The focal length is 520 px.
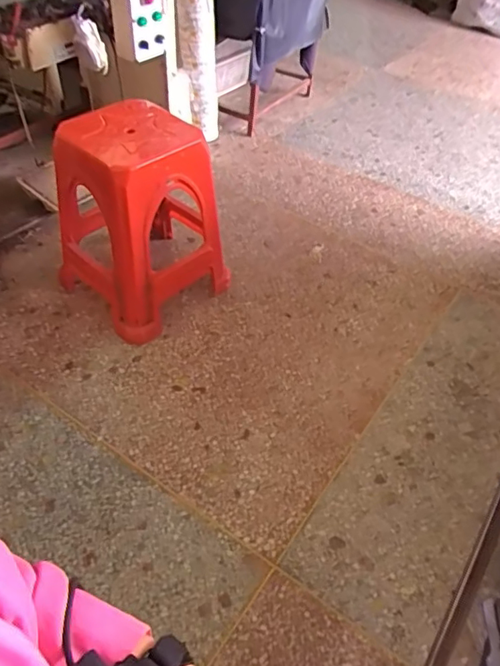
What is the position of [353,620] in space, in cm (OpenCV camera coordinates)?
(20.8, 57.7, 105.3)

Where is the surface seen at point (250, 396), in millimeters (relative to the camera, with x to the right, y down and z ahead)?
(1, 172, 1423)

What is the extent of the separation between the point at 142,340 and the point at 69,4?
48.96 inches

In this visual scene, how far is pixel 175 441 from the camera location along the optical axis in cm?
132.6

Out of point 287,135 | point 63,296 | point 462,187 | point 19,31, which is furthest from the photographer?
point 287,135

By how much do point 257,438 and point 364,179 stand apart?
54.26 inches

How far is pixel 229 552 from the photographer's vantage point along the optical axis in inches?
44.88

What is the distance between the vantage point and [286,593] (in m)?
1.08

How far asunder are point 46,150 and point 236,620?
1973mm

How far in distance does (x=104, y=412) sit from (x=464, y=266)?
4.271 feet

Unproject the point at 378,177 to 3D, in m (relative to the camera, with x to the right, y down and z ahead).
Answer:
(0.557, -0.673, 2.273)

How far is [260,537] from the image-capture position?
1.16 meters

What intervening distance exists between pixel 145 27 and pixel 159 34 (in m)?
0.07

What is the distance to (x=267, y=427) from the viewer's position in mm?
1347

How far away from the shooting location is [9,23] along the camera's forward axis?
192.7 centimetres

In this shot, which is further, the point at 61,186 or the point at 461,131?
the point at 461,131

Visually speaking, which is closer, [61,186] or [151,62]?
[61,186]

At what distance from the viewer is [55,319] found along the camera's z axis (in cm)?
164.9

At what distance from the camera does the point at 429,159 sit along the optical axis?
2.36 m

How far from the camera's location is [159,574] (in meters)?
1.10

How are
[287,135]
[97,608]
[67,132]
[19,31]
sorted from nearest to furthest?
[97,608] < [67,132] < [19,31] < [287,135]

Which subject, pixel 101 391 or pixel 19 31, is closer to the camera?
pixel 101 391

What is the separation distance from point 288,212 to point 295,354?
707mm
